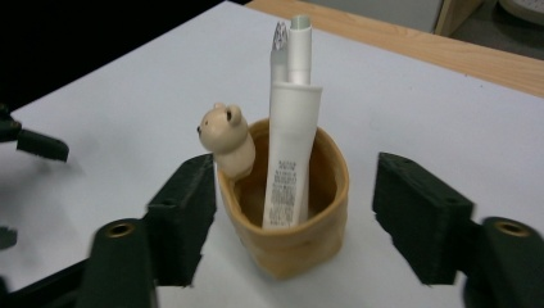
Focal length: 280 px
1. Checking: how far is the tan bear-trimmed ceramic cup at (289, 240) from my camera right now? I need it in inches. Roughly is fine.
5 inches
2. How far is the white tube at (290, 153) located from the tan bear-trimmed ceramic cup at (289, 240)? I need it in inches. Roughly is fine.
2 inches
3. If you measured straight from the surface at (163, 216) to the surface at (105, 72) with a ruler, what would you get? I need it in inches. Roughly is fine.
16 inches
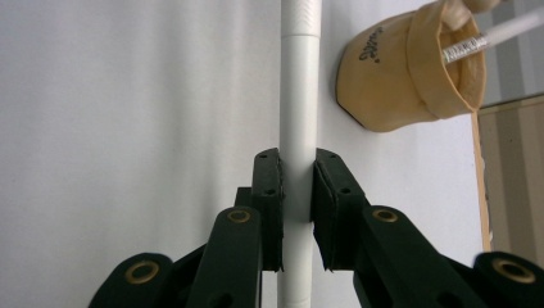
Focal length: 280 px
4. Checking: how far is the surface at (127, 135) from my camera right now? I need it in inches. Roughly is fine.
5 inches
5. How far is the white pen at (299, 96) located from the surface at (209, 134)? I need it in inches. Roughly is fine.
3 inches
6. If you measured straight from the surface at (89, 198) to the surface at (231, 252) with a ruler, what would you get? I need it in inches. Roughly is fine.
3 inches
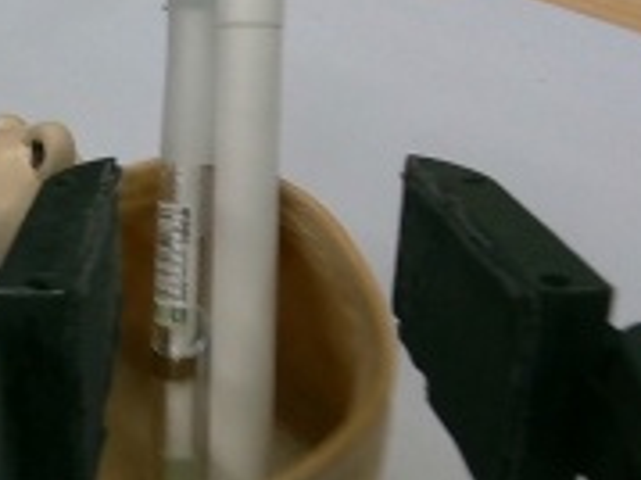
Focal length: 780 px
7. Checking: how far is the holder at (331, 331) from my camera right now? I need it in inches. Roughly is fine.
6 inches
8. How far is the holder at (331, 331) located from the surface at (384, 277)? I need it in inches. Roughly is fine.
3 inches
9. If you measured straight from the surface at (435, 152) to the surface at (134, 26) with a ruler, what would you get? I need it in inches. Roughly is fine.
6 inches
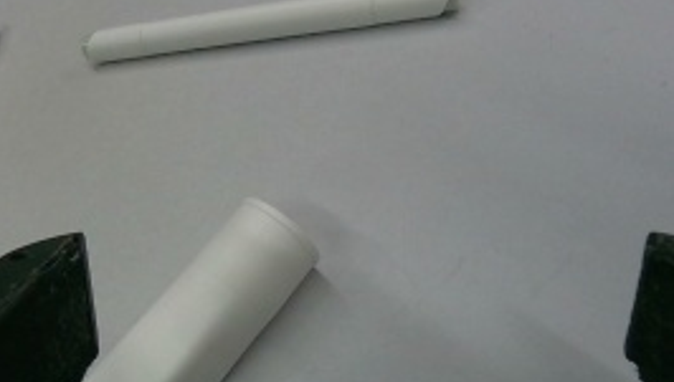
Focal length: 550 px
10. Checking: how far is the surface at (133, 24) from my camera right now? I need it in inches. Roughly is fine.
9 inches
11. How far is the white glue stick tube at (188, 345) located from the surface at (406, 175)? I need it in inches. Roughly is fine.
3 inches
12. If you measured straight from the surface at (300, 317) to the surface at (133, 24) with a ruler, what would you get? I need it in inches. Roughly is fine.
6 inches
